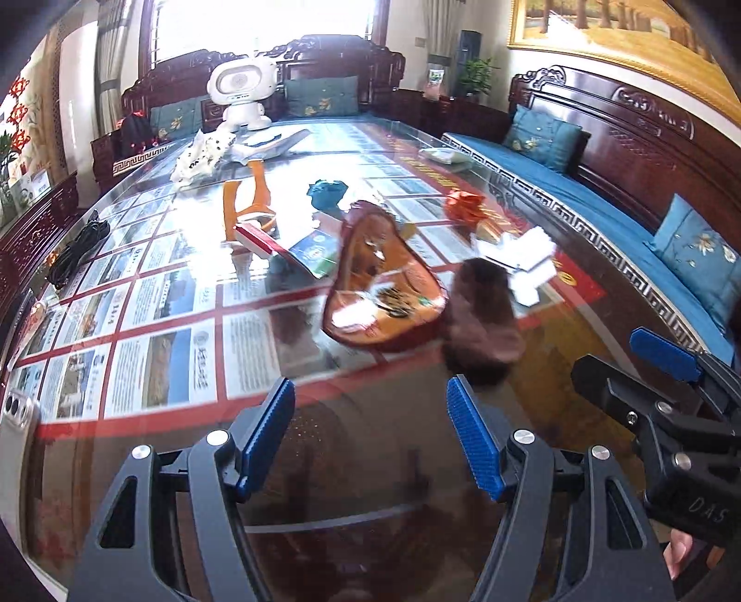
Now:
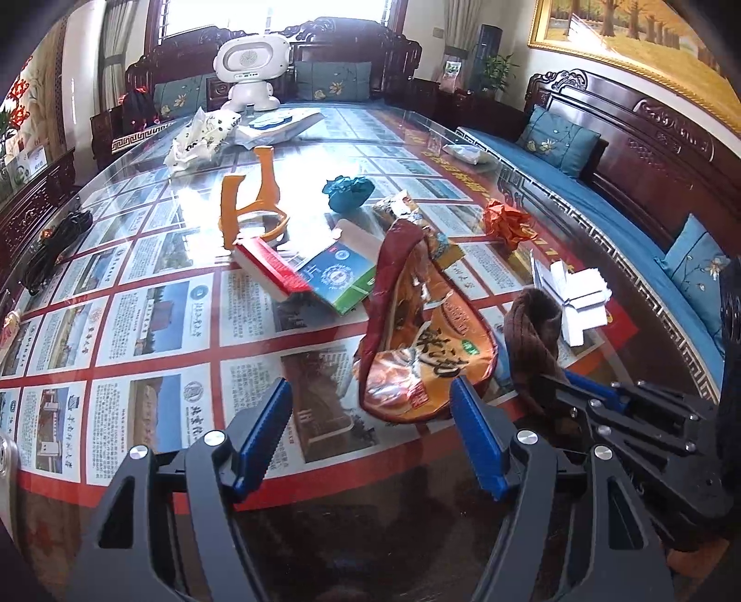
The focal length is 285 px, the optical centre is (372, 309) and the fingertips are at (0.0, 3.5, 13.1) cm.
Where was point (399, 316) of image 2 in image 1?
[354, 265]
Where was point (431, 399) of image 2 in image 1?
[384, 333]
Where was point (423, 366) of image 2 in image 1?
[380, 310]
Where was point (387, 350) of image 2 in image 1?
[345, 291]
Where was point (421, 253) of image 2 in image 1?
[376, 223]
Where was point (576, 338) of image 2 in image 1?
[530, 297]
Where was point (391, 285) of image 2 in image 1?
[346, 242]
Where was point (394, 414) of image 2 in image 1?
[351, 339]
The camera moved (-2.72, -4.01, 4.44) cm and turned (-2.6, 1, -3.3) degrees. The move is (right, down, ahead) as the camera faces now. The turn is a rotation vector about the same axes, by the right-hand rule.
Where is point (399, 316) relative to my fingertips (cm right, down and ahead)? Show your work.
Same point in image 1: (354, 265)
Lens distortion: small
Corrected for the turn = (354, 265) rotated by (2.6, -1, 3.3) degrees = (352, 250)
Disparity in y = 250 - 316 = -66 px
Pixels from centre = 250 - 309 = -59 px
Depth = (focal length * move down - pixels from centre * move ahead) / disparity = (285 * (-4.01) - (-59) * 4.44) / (-66) = (-1142.85 - (-261.96)) / (-66) = -880.89 / (-66) = 13.3 cm
Right of the camera = (x - centre x) * depth / focal length = (399 - 372) * 13.3 / 285 = 1.3 cm
Down from the camera = (y - centre y) * depth / focal length = (316 - 309) * 13.3 / 285 = 0.3 cm
Offset = (right, down, depth) - fingertips = (1.3, 0.3, 13.3) - (0.0, 3.5, 13.1) = (1.3, -3.2, 0.2) cm
Between the fingers? no
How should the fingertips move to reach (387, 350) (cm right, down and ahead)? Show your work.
Same point in image 1: (345, 291)
Lens distortion: small
Corrected for the turn = (345, 291) rotated by (2.6, -1, 3.3) degrees = (341, 276)
Disparity in y = 276 - 350 = -74 px
Pixels from centre = 276 - 309 = -33 px
Depth = (focal length * move down - pixels from centre * move ahead) / disparity = (285 * (-4.01) - (-33) * 4.44) / (-74) = (-1142.85 - (-146.52)) / (-74) = -996.33 / (-74) = 13.5 cm
Right of the camera = (x - centre x) * depth / focal length = (387 - 372) * 13.5 / 285 = 0.7 cm
Down from the camera = (y - centre y) * depth / focal length = (350 - 309) * 13.5 / 285 = 1.9 cm
Offset = (right, down, depth) - fingertips = (0.7, 1.9, 13.5) - (0.0, 3.5, 13.1) = (0.7, -1.6, 0.4) cm
Between the fingers? maybe
